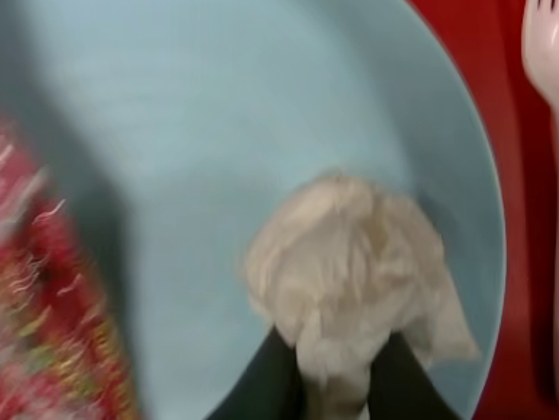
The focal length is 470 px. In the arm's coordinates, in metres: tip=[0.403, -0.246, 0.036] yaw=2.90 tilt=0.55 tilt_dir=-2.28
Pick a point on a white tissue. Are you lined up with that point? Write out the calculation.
White tissue: at (347, 275)
Going straight down, the gripper lands at: (336, 326)
Error right in the picture: about 0.000 m
Error up in the picture: about 0.012 m
Picture right, in the arm's axes = (cos(yaw), sin(yaw)) = (cos(2.90), sin(2.90)) = (-0.971, 0.239)
Picture up, in the arm's axes = (-sin(yaw), cos(yaw)) = (-0.239, -0.971)
Move = error right * picture right + error up * picture up = 0.000 * (-0.971, 0.239) + 0.012 * (-0.239, -0.971) = (-0.003, -0.012) m
Target = tip + move = (0.403, -0.246) + (-0.003, -0.012) = (0.400, -0.258) m
Length of the move = sqrt((-0.003)^2 + (-0.012)^2) = 0.012 m
Lined up (within 0.02 m)? 0.012 < 0.02, so yes
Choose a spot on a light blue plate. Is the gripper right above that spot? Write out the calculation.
Light blue plate: at (209, 63)
Going straight down, the gripper lands at: (336, 326)
Error right in the picture: about -0.026 m
Error up in the picture: about 0.060 m
Picture right, in the arm's axes = (cos(yaw), sin(yaw)) = (cos(2.90), sin(2.90)) = (-0.971, 0.239)
Picture up, in the arm's axes = (-sin(yaw), cos(yaw)) = (-0.239, -0.971)
Move = error right * picture right + error up * picture up = -0.026 * (-0.971, 0.239) + 0.060 * (-0.239, -0.971) = (0.011, -0.064) m
Target = tip + move = (0.403, -0.246) + (0.011, -0.064) = (0.414, -0.310) m
Length of the move = sqrt(0.011^2 + (-0.064)^2) = 0.065 m
Lined up (within 0.02 m)? 0.065 >= 0.02, so no
